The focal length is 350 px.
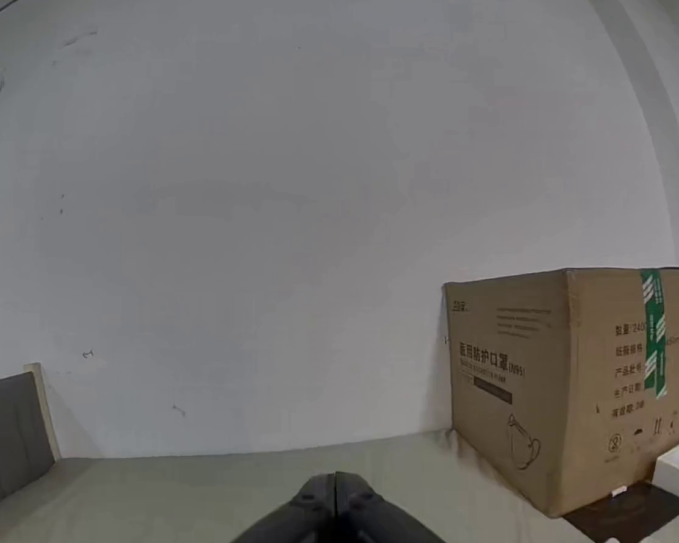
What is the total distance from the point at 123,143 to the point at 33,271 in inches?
23.63

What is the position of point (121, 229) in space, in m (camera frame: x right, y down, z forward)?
(-0.750, -0.176, 1.053)

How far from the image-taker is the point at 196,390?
40.17 inches

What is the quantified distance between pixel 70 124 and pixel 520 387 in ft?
5.839

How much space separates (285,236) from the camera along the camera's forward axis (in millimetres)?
1094

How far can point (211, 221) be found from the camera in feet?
3.542

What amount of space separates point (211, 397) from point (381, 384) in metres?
0.559

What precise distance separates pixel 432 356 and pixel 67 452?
4.743ft

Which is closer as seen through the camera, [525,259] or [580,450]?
[580,450]

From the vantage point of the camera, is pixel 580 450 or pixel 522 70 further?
pixel 522 70

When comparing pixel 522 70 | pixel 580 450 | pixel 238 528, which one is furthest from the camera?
pixel 522 70

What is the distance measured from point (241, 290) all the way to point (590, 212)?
1369 mm

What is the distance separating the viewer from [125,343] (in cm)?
101.6

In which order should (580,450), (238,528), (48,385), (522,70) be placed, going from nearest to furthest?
(580,450)
(238,528)
(48,385)
(522,70)

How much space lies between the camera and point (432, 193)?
3.758 feet

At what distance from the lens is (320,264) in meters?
1.094

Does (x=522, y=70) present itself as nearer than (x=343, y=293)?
No

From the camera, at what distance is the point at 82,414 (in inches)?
38.25

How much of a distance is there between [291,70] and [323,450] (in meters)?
1.325

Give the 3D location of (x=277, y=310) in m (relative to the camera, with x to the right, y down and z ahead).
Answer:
(-0.193, 0.119, 1.068)

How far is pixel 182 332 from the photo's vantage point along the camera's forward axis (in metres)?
1.036

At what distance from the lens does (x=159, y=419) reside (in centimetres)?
99.8

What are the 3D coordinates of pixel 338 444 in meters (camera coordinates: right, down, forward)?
(0.000, 0.557, 1.026)
